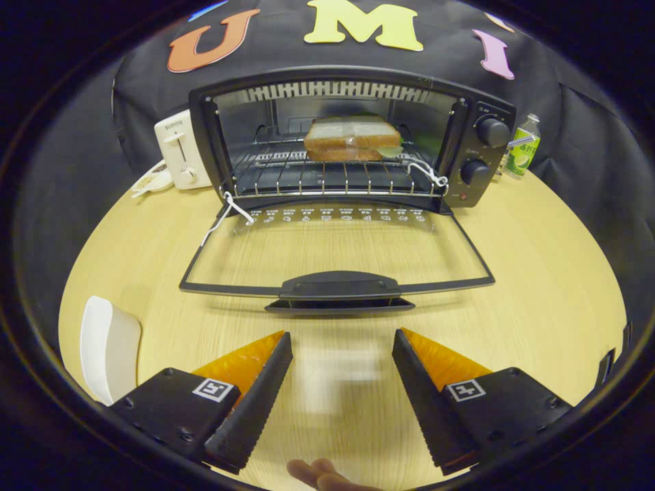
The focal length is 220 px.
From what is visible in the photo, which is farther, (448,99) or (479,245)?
(479,245)

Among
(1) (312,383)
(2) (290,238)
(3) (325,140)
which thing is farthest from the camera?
(2) (290,238)

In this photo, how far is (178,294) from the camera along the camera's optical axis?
0.595 ft

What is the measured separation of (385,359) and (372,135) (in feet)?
0.75

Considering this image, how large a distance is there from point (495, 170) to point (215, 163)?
0.29m

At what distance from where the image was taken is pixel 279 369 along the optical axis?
0.366ft

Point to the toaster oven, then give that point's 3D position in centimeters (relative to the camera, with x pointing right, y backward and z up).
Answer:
(346, 137), at (1.6, -19.3, 12.0)

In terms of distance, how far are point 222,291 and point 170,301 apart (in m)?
0.09

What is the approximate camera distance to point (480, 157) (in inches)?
6.75

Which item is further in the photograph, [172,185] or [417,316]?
[172,185]

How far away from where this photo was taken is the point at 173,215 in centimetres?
26.5

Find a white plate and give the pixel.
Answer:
(107,348)

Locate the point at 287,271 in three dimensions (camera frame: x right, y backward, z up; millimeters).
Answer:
(-36, -199, -27)

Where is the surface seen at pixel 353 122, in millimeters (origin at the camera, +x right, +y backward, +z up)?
(27, -228, 169)

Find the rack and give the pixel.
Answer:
(326, 174)

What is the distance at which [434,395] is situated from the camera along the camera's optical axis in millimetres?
63

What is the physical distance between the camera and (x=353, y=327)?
0.16 metres

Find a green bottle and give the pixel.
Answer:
(522, 150)

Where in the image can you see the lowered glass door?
(339, 249)

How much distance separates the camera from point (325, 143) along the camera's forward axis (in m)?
0.20

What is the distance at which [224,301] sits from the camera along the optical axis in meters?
0.18

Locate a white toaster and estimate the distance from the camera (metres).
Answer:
(179, 146), 0.227 metres

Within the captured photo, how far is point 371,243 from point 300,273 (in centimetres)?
7.8
